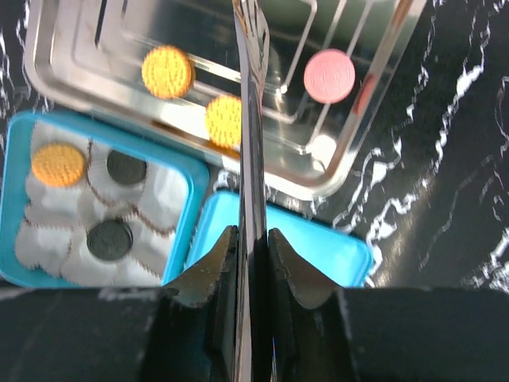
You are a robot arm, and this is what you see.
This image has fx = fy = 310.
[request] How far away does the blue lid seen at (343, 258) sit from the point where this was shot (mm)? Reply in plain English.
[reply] The blue lid seen at (343, 258) appears at a camera distance of 334 mm.
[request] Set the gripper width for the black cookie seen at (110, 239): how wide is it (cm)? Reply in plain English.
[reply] The real-world width of the black cookie seen at (110, 239) is close to 4.6 cm.
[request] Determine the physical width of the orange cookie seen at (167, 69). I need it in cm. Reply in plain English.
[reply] Edge to edge, the orange cookie seen at (167, 69) spans 5.1 cm.
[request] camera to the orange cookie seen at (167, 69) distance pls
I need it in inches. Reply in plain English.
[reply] The estimated depth of the orange cookie seen at (167, 69) from the camera is 11.8 in.
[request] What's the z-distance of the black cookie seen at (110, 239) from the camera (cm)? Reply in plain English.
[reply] The black cookie seen at (110, 239) sits 32.7 cm from the camera.
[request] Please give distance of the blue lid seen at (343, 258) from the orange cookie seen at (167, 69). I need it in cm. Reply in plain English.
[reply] The actual distance between the blue lid seen at (343, 258) and the orange cookie seen at (167, 69) is close to 26.3 cm.
